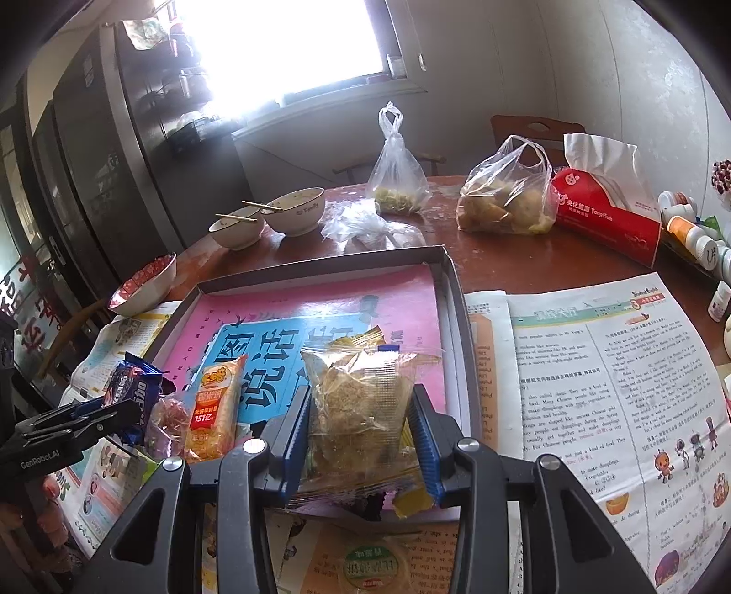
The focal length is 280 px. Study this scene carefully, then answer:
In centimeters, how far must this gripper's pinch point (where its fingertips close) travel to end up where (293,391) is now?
9.0

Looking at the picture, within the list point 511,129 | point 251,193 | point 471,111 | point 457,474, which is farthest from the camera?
point 251,193

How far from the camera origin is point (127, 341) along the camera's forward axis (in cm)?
33.7

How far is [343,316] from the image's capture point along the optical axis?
24.9cm

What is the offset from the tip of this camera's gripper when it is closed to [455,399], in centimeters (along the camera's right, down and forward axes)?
(5.7, 1.3, 3.5)

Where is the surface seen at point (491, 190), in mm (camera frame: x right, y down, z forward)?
(167, -168, 308)

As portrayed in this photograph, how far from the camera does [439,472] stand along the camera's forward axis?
70 millimetres

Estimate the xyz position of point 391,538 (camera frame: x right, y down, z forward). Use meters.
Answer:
(0.014, 0.105, 0.104)

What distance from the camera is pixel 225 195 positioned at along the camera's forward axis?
1.044 metres

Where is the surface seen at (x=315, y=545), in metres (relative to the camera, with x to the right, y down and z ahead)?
(-0.028, 0.132, 0.123)

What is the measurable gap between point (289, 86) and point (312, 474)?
4.804 ft

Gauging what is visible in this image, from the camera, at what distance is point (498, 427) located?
0.154 metres

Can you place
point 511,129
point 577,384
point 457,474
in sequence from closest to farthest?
point 457,474, point 577,384, point 511,129

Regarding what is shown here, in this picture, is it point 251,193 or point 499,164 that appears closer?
point 499,164

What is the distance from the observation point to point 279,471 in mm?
71

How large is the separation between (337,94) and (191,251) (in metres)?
0.921

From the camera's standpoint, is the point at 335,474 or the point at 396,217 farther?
the point at 396,217

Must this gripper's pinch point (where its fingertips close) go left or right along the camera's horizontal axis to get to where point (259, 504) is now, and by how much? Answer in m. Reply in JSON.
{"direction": "left", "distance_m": 0.029}

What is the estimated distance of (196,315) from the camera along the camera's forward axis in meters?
0.301

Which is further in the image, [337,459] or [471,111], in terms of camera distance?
[471,111]

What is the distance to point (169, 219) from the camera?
761mm

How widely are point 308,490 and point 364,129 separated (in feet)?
4.231

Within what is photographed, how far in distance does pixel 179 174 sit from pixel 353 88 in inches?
31.05

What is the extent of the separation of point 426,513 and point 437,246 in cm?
21.6

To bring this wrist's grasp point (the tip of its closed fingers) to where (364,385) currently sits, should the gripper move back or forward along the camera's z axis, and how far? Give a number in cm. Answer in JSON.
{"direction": "back", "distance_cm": 2.6}

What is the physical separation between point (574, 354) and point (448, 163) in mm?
1158

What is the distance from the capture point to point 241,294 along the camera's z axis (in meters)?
0.316
